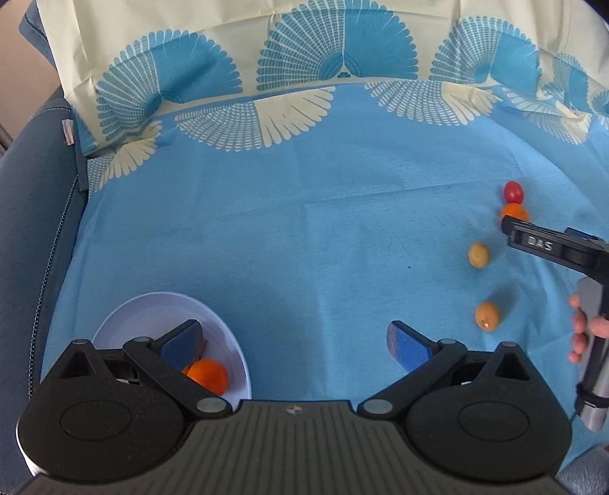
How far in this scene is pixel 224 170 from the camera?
1.177 feet

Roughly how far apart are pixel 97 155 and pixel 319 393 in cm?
52.9

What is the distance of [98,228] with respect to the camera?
341 mm

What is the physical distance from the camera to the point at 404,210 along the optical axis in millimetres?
299

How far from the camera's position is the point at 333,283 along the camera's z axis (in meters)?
0.274

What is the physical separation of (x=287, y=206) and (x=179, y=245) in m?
0.136

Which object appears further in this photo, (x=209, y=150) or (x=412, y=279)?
(x=209, y=150)

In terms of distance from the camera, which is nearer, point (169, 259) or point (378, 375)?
point (378, 375)

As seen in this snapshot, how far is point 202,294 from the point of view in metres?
0.286

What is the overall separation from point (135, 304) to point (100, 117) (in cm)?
35.2

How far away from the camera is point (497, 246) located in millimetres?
262

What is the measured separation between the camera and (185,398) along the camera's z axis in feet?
0.202

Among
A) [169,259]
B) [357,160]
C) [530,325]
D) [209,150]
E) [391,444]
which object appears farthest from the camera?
[209,150]

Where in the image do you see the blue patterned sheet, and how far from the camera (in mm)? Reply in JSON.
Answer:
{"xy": [304, 229], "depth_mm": 306}

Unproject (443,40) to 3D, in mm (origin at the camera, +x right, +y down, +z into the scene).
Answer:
(250, -366, 329)

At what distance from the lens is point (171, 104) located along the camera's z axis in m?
0.395

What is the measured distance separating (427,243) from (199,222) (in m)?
0.263

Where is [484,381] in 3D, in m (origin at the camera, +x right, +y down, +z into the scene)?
(0.053, 0.036, 0.061)
